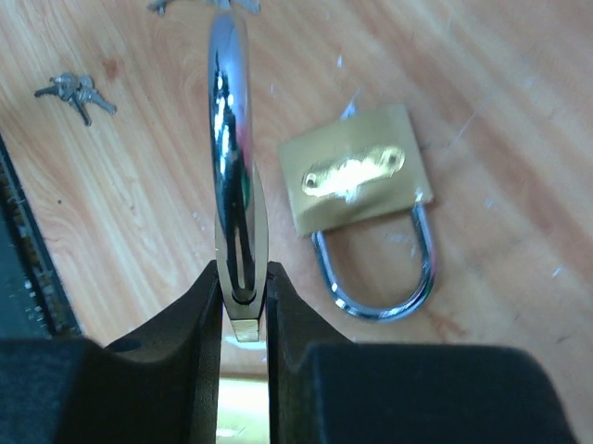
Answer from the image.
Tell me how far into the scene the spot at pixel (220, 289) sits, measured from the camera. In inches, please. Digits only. 4.4
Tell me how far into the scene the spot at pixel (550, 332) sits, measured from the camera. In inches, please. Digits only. 7.0
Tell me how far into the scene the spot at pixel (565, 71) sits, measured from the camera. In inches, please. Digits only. 7.2
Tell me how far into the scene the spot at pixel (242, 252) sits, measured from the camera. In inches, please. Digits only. 3.7
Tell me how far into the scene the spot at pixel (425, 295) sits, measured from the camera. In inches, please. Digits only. 7.5
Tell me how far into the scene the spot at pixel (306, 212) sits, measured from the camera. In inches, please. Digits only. 7.9
